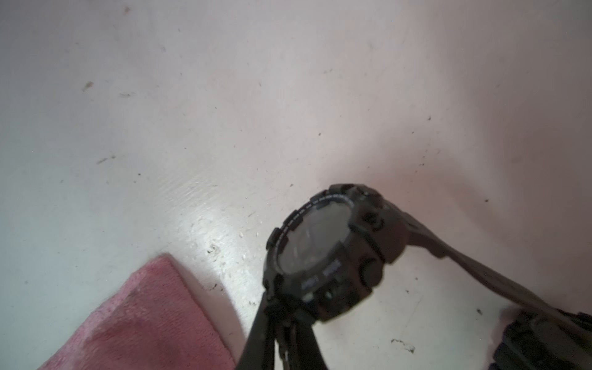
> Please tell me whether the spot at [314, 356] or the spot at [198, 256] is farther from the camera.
The spot at [198, 256].
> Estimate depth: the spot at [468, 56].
Roughly 13.0cm.
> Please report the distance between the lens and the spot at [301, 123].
Roughly 14.5cm.
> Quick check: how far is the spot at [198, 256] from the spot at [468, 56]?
Roughly 22.6cm.
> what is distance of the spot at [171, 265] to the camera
Roughly 16.5cm.
